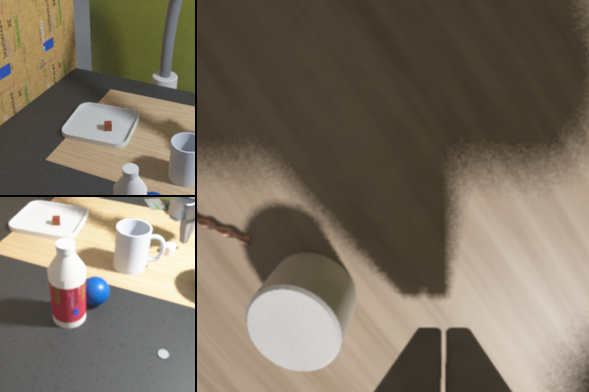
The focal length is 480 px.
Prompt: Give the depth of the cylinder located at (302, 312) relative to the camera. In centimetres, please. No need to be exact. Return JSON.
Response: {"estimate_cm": 13}

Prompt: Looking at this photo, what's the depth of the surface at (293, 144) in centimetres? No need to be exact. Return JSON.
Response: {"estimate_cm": 14}

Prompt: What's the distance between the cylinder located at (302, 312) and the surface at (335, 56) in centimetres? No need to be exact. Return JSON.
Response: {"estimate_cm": 7}

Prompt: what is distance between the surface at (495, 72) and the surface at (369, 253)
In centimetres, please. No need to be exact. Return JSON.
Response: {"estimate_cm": 6}

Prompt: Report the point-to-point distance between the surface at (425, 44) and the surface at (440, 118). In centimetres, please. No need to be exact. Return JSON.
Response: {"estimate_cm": 2}

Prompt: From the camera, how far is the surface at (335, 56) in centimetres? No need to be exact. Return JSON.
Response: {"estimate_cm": 13}

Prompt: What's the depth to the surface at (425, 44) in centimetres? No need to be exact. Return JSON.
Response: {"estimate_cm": 13}

